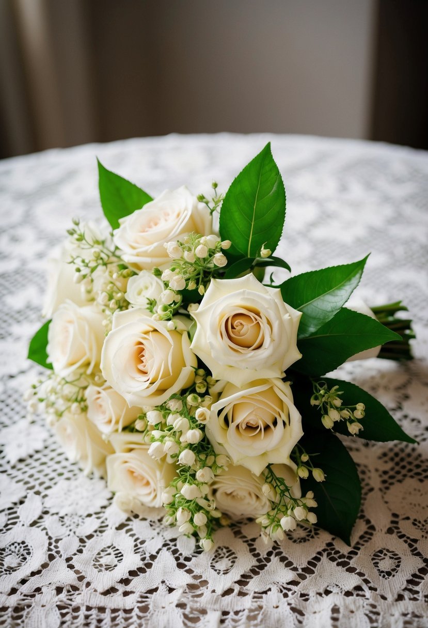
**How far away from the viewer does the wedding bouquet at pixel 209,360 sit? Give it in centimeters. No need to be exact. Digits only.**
47

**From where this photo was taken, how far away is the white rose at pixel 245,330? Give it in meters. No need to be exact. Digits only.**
0.46

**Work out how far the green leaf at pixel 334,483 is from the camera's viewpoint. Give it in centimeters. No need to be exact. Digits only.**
51

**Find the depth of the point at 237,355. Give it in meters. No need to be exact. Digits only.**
0.46

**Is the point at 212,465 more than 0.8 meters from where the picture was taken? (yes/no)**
no

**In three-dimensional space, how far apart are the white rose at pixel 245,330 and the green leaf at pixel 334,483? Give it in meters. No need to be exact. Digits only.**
0.12

